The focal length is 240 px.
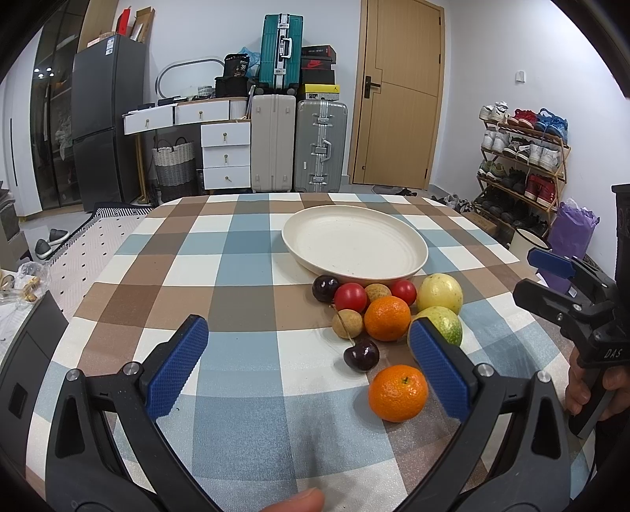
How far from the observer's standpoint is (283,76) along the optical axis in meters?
1.496

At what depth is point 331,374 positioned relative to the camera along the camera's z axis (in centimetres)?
19.3

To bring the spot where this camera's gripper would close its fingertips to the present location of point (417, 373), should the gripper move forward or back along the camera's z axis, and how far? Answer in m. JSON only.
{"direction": "forward", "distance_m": 0.026}

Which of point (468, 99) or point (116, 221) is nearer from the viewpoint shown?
point (116, 221)

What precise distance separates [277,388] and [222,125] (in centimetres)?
180.2

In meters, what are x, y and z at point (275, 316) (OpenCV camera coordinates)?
(-0.035, 0.074, 0.251)

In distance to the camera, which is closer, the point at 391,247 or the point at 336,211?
the point at 391,247

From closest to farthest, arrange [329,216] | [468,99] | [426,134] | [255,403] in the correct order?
[255,403], [329,216], [468,99], [426,134]

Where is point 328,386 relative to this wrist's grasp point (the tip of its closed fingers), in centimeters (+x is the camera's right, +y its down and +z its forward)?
(1.8, 8.4, 5.1)

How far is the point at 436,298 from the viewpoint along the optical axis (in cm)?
22.4

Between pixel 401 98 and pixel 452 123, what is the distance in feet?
2.090

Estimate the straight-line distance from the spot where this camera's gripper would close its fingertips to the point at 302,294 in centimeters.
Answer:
15.6

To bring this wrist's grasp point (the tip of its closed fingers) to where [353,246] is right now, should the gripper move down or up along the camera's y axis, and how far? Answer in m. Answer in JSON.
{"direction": "up", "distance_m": 0.036}

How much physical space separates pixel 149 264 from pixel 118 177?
6.373ft

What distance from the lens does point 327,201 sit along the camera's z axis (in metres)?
0.557

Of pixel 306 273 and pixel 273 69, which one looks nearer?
pixel 306 273

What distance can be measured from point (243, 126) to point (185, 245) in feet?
4.957

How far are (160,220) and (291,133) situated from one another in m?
1.434

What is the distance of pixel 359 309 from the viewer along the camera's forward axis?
242 millimetres

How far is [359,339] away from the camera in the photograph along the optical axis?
22.9 cm

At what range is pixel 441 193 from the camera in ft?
7.849

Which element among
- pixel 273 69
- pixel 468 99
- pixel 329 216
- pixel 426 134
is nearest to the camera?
pixel 329 216

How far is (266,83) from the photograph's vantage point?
1.516m

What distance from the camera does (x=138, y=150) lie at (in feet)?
5.030

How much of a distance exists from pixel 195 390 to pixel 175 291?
0.140 metres

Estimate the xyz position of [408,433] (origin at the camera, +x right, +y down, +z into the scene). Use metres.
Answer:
(0.081, 0.149, 0.139)

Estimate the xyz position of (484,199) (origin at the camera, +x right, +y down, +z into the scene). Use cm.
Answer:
(145.6, -39.2, 158.7)
